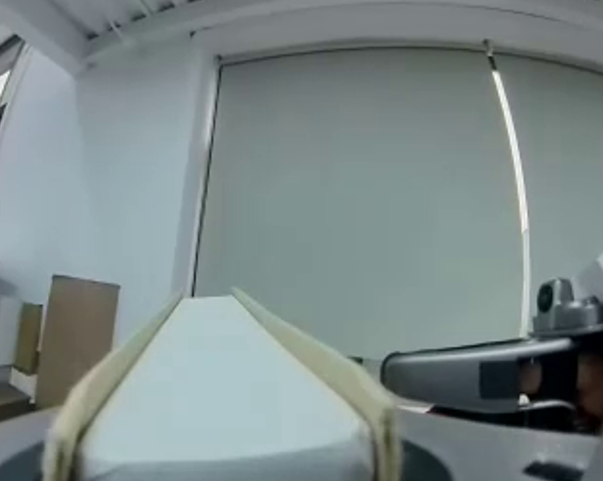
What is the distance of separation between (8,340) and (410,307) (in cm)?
255.2

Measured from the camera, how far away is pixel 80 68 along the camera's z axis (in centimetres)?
175.2

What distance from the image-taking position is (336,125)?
169.1 centimetres

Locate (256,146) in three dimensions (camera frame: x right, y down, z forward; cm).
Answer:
(-25.1, -56.9, 171.7)

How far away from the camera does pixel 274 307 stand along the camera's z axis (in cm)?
153.1

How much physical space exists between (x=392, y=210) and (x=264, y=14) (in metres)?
1.442

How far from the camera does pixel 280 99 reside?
1.764 meters

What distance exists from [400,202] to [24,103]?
3.387 meters

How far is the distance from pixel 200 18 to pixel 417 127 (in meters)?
1.508

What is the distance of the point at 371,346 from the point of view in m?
1.450

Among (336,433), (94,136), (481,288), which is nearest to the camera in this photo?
(336,433)

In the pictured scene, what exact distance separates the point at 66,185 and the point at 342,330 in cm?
203.3

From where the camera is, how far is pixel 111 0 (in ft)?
4.749

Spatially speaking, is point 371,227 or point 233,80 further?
point 233,80

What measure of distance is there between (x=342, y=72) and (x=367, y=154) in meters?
0.582

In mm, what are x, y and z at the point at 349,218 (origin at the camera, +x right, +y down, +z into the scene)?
(256, -117, 1583)

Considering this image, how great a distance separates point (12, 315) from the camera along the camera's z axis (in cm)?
135.0

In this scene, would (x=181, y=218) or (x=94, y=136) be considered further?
(x=94, y=136)

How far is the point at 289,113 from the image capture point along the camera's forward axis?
68.40 inches

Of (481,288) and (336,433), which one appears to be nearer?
(336,433)

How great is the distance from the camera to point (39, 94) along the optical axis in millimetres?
1885

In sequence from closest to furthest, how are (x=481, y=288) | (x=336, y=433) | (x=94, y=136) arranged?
(x=336, y=433) < (x=481, y=288) < (x=94, y=136)

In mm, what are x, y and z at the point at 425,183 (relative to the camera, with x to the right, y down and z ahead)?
(664, -300, 1576)
